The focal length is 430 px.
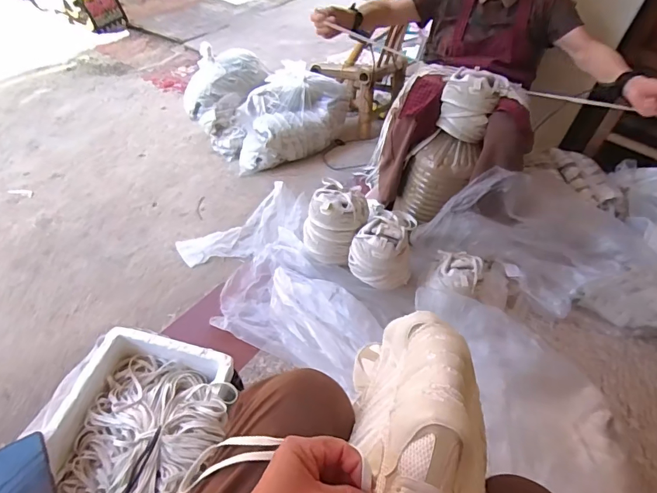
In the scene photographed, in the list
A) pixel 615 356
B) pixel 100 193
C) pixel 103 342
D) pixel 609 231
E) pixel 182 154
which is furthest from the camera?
pixel 182 154

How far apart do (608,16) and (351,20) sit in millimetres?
879

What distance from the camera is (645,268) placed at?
1216 mm

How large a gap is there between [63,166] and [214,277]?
2.619 feet

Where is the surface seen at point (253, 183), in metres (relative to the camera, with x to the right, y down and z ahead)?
(-0.279, -0.234, 1.581)

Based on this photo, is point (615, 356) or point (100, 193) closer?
point (615, 356)

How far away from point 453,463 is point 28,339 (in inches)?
42.19

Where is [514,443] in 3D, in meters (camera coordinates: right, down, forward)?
(0.306, 0.325, 0.729)

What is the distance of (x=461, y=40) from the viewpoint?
1.30 metres

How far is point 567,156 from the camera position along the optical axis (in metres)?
1.49

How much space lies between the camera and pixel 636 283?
1194mm

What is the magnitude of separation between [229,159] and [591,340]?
131.4cm

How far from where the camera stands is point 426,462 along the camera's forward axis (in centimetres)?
37.7

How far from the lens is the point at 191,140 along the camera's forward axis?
174.3cm

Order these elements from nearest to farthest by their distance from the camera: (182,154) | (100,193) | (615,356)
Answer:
(615,356) < (100,193) < (182,154)

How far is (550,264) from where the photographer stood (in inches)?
48.85

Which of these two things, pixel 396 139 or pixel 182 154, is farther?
pixel 182 154

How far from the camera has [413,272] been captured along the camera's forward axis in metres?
1.22

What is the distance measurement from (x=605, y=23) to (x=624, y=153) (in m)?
0.44

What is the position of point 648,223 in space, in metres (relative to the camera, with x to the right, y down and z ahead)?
(0.973, -0.070, 1.368)

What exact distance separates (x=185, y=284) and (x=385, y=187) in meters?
0.66

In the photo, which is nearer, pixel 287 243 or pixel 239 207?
pixel 287 243

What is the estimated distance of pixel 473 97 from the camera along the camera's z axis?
1069mm
